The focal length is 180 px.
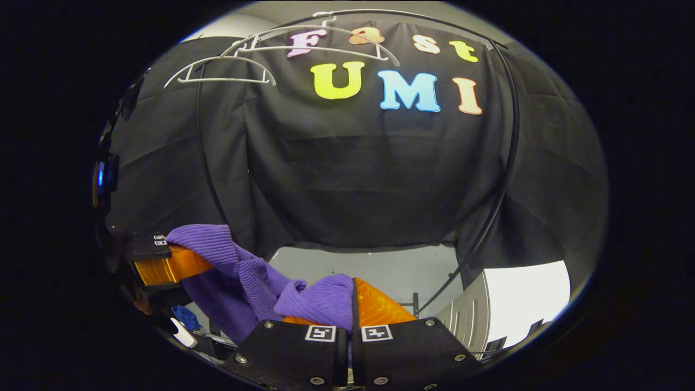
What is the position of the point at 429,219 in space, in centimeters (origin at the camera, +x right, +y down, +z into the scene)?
(56.8, 15.6, 111.5)

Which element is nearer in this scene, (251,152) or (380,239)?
(251,152)

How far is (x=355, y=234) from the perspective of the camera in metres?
1.20

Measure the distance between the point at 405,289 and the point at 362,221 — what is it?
57.8 centimetres

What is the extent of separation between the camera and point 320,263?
1075 mm

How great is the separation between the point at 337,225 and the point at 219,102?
1.25 metres

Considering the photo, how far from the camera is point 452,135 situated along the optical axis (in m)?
0.84

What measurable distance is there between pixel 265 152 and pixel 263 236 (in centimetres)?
63.6

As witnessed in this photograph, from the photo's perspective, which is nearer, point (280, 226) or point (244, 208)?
point (244, 208)

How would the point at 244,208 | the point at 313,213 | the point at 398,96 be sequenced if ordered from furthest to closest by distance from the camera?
1. the point at 313,213
2. the point at 244,208
3. the point at 398,96

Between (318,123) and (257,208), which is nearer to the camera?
(318,123)

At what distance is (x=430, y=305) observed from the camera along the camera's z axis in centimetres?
72.7

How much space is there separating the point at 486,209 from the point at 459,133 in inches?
25.25

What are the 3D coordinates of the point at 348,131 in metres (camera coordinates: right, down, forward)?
(0.005, -0.434, 0.916)

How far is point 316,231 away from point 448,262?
99.4 cm

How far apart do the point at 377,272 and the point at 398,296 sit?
23.4 cm

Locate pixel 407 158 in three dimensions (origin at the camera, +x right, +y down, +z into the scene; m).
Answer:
(0.345, -0.267, 0.942)

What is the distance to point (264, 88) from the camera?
0.83 meters

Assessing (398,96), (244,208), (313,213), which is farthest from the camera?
(313,213)

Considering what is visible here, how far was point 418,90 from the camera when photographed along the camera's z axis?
0.75 metres

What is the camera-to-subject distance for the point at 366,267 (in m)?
1.04

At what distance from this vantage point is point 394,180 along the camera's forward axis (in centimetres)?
100.7

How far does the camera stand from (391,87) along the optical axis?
2.549 ft
